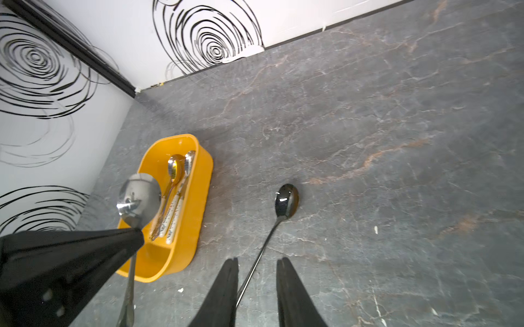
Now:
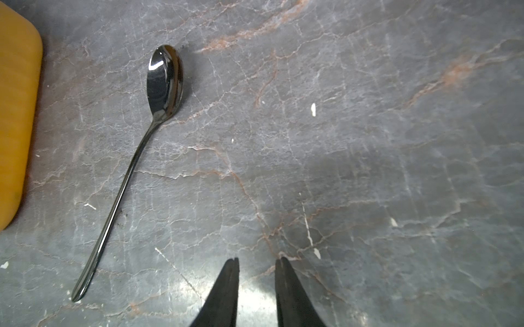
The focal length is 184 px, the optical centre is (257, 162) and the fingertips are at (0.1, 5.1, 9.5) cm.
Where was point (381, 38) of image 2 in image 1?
[416, 195]
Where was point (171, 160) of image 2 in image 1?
[287, 244]
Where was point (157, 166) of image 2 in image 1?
[278, 246]
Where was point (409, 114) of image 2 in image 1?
[438, 243]
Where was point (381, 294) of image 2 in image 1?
out of view
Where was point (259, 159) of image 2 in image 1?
[342, 253]
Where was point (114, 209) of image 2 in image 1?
[253, 269]
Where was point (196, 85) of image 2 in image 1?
[302, 202]
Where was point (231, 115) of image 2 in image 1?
[324, 223]
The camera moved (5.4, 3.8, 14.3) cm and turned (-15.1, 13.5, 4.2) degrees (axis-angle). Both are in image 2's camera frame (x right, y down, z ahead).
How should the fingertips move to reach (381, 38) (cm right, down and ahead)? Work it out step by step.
Match in image 1: (416, 195)
Lens distortion: small, but non-square pixels can throw off triangulation
Depth by eye ≈ 12.5 cm
Right of the camera ≈ 8.5 cm
Down from the camera ≈ -7.9 cm
Offset = (right, down, depth) - fingertips = (8.5, -7.9, 12.5) - (0.1, 5.1, 9.5) = (8.4, -13.0, 3.0) cm
Between the fingers? no
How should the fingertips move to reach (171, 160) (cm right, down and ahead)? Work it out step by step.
Match in image 1: (287, 244)
Lens distortion: small
With the camera's turn undone = (287, 244) rotated by (15.1, -13.5, -4.2) degrees = (246, 189)
Parallax in x = 246 - 171 = 75 px
Pixels from centre = 246 - 257 = -11 px
Depth = (focal length · move right - pixels from centre · move ahead) / parallax = (184 · 5.4 - (-11) · 14.3) / 75 = (993.6 - (-157.3)) / 75 = 1150.9 / 75 = 15.3 cm
Right of the camera = (x - centre x) · depth / focal length = (171 - 257) · 15.3 / 184 = -7.2 cm
Down from the camera = (y - centre y) · depth / focal length = (160 - 162) · 15.3 / 184 = -0.2 cm
Offset = (right, down, depth) - fingertips = (-7.2, -0.2, 15.3) - (0.1, 5.1, 9.5) = (-7.3, -5.3, 5.8) cm
Between the fingers? no
